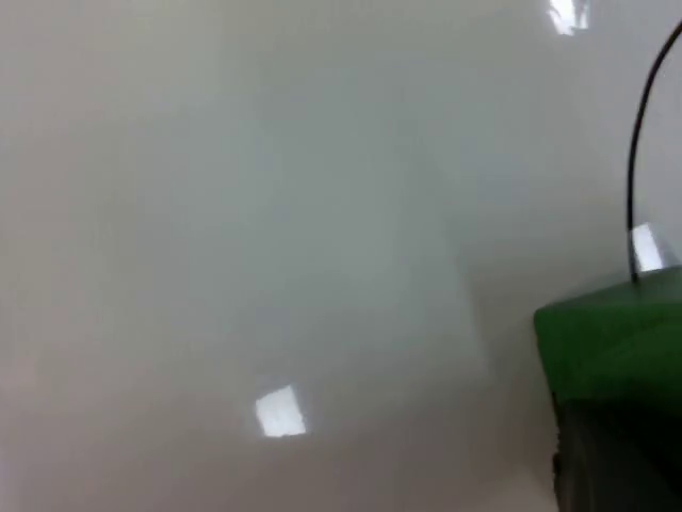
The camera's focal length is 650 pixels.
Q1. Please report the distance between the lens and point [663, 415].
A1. ~10.4 cm

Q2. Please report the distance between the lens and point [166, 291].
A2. ~11.4 cm

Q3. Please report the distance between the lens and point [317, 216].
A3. ~12.7 cm

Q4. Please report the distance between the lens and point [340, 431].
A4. ~12.3 cm

